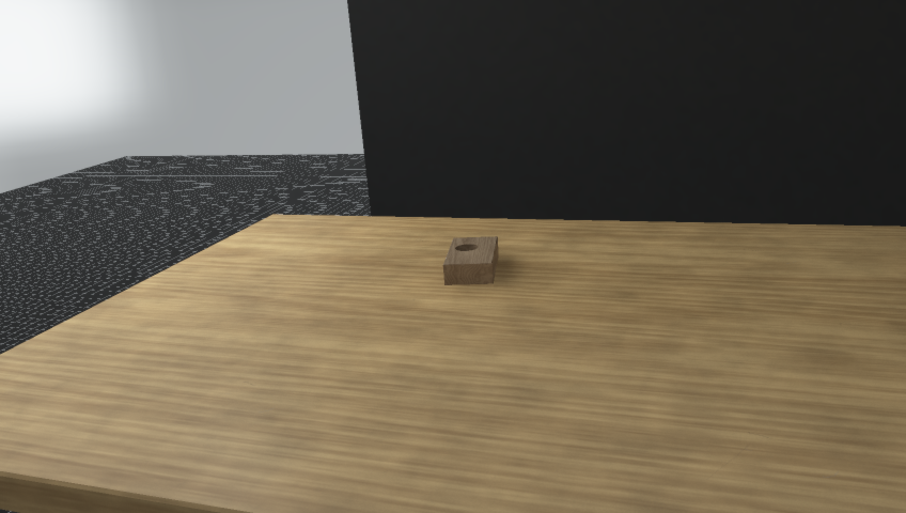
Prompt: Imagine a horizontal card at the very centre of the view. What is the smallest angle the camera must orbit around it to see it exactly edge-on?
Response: 18 deg

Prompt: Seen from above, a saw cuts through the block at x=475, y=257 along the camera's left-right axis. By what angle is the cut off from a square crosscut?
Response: 8 deg

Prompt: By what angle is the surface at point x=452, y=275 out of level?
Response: 90 deg

